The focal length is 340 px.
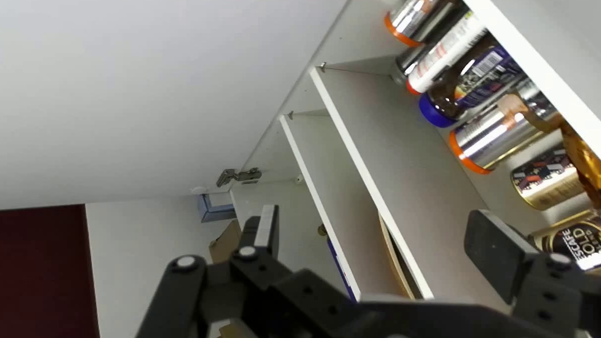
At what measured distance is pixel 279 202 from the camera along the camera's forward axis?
94.5cm

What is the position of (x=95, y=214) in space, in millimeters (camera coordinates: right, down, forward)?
(-705, 155, 1156)

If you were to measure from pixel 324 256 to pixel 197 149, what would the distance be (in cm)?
41.1

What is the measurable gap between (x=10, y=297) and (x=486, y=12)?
141.0 cm

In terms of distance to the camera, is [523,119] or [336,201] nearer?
[523,119]

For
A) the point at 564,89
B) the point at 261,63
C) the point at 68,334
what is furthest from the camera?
the point at 68,334

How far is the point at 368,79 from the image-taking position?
68.8cm

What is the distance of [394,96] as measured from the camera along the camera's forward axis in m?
0.69

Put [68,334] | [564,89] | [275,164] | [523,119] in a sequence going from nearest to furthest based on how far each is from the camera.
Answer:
[564,89] < [523,119] < [275,164] < [68,334]

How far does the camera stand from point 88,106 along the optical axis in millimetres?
558

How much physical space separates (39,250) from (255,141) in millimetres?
927

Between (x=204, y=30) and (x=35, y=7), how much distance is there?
19.9 cm

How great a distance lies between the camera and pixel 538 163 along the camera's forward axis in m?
0.50

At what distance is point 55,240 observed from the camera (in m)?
1.18

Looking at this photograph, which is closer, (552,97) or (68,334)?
(552,97)

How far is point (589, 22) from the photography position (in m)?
0.50

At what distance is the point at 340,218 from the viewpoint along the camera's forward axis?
2.061 ft

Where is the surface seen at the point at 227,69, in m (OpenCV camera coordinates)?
(-0.123, -0.168, 0.574)

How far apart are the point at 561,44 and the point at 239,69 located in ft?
1.47

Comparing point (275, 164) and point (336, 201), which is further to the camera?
point (275, 164)

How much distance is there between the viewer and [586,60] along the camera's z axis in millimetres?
440

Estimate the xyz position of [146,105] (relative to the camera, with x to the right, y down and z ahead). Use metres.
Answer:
(-0.270, -0.112, 0.593)

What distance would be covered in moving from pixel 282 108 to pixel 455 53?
377 mm
